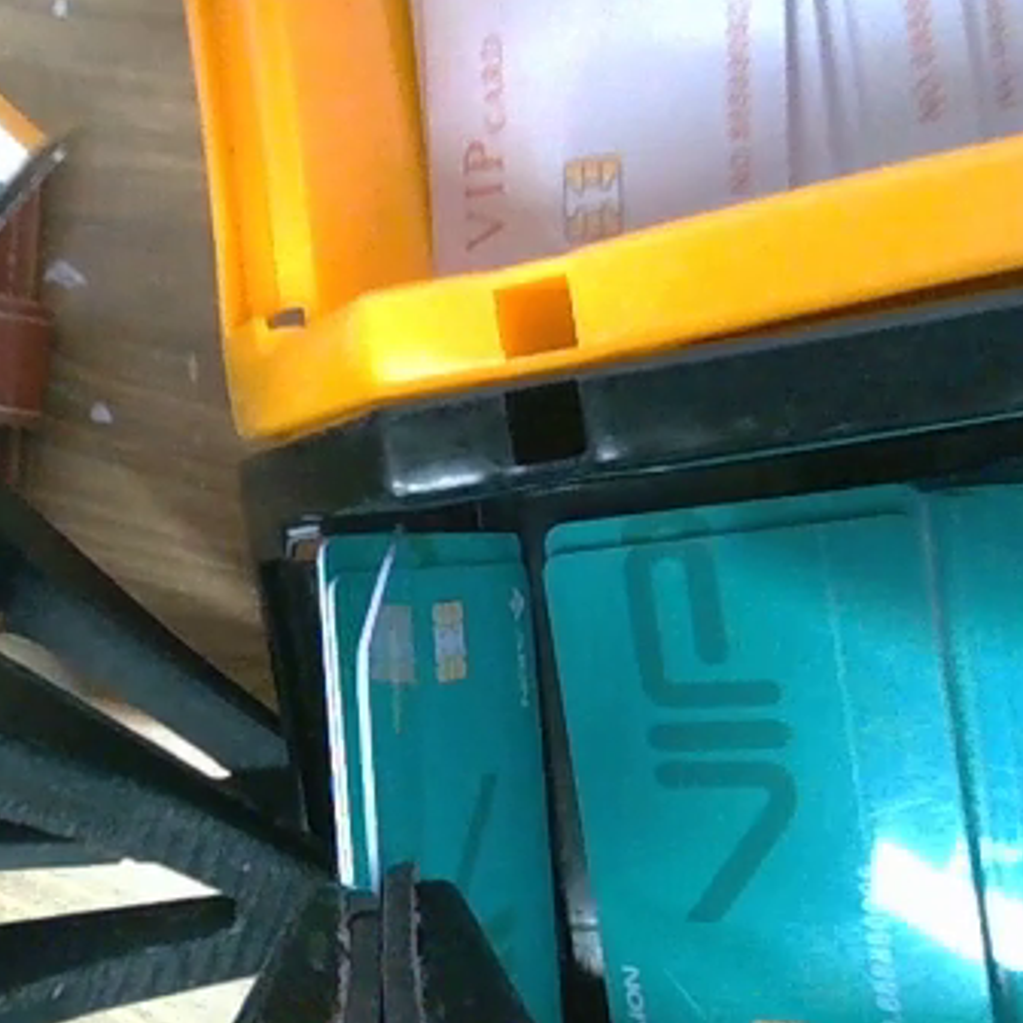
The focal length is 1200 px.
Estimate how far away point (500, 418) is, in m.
0.11
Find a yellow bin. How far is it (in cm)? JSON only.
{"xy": [342, 327], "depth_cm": 11.8}
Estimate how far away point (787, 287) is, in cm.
10.1
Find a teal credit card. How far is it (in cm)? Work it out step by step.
Pixel: (747, 653)
Edge pixels: (588, 869), (965, 815)
Size in the image = √((965 - 588)² + (869 - 815)²) = 381 px
Actual size ≈ 5.3 cm
Distance = focal length × actual size / size in the image = 1200 × 5.3 / 381 = 16.7 cm
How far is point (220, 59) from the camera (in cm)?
16.4
